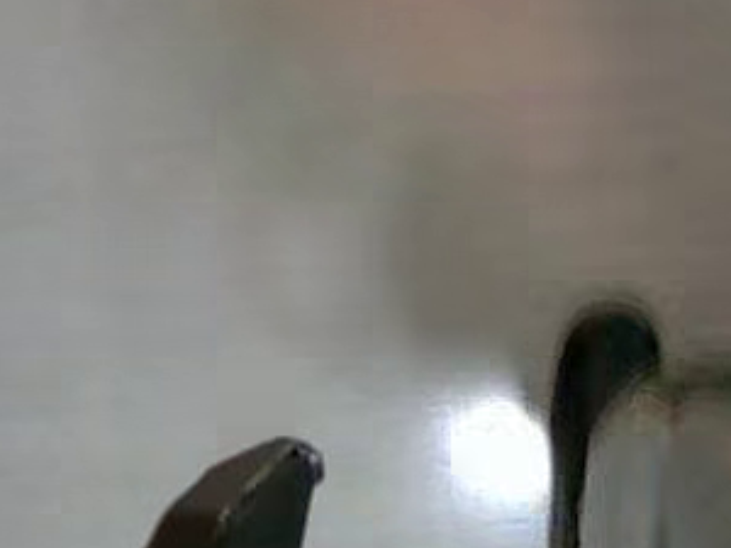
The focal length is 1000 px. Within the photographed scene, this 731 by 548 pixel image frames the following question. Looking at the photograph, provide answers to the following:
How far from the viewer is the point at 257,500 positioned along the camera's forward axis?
0.096 m

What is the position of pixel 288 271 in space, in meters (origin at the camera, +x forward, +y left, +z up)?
(0.603, 0.043, 0.001)

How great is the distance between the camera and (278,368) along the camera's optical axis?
603 millimetres

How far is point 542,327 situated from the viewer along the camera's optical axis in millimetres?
599

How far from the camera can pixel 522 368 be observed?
1.974ft

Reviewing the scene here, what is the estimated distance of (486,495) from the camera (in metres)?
0.602

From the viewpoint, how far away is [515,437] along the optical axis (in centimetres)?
60.4

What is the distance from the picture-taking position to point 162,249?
0.606 meters

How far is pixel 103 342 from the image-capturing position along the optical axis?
1.984ft

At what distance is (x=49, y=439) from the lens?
1.997 ft
